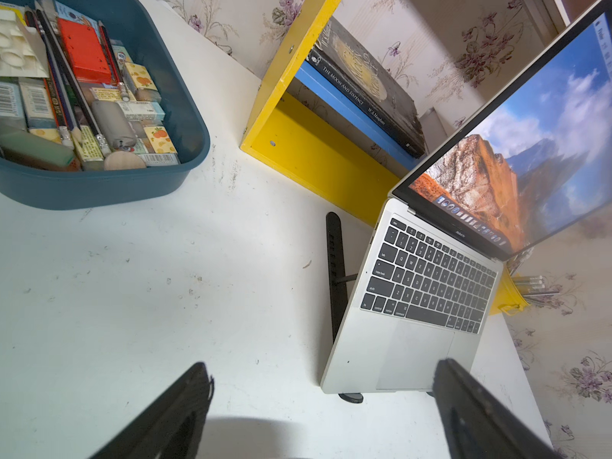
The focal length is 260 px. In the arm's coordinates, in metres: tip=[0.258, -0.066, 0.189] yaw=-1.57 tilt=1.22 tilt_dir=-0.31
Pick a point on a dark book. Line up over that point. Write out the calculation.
Dark book: pixel (342, 59)
Where the gripper would land: (183, 403)
Gap right in the image ~ 0.043 m
Gap up in the image ~ 0.350 m
Image right, in the arm's axes = (cos(yaw), sin(yaw)) = (cos(-1.57), sin(-1.57)) = (0.001, -1.000)
Image up, in the arm's axes = (-sin(yaw), cos(yaw)) = (1.000, 0.001)
Move = gap right * image right + gap up * image up = 0.043 * (0.001, -1.000) + 0.350 * (1.000, 0.001) = (0.350, -0.043) m
New position = tip + move = (0.258, -0.066) + (0.350, -0.043) = (0.608, -0.109) m
Length of the move = sqrt(0.350**2 + (-0.043)**2) = 0.353 m
Lined up already (within 0.02 m)? 0.353 >= 0.02, so no
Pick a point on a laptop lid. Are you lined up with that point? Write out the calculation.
Laptop lid: pixel (550, 152)
Where the gripper would land: (183, 403)
Gap right in the image ~ 0.210 m
Gap up in the image ~ 0.193 m
Image right, in the arm's axes = (cos(yaw), sin(yaw)) = (cos(-1.57), sin(-1.57)) = (0.001, -1.000)
Image up, in the arm's axes = (-sin(yaw), cos(yaw)) = (1.000, 0.001)
Move = gap right * image right + gap up * image up = 0.210 * (0.001, -1.000) + 0.193 * (1.000, 0.001) = (0.193, -0.210) m
New position = tip + move = (0.258, -0.066) + (0.193, -0.210) = (0.451, -0.276) m
Length of the move = sqrt(0.193**2 + (-0.210)**2) = 0.285 m
Lined up (within 0.02 m)? 0.285 >= 0.02, so no
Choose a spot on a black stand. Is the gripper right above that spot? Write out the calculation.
Black stand: pixel (334, 238)
Where the gripper would land: (183, 403)
Gap right in the image ~ 0.159 m
Gap up in the image ~ 0.215 m
Image right, in the arm's axes = (cos(yaw), sin(yaw)) = (cos(-1.57), sin(-1.57)) = (0.001, -1.000)
Image up, in the arm's axes = (-sin(yaw), cos(yaw)) = (1.000, 0.001)
Move = gap right * image right + gap up * image up = 0.159 * (0.001, -1.000) + 0.215 * (1.000, 0.001) = (0.215, -0.159) m
New position = tip + move = (0.258, -0.066) + (0.215, -0.159) = (0.473, -0.225) m
Length of the move = sqrt(0.215**2 + (-0.159)**2) = 0.267 m
Lined up (within 0.02 m)? 0.267 >= 0.02, so no
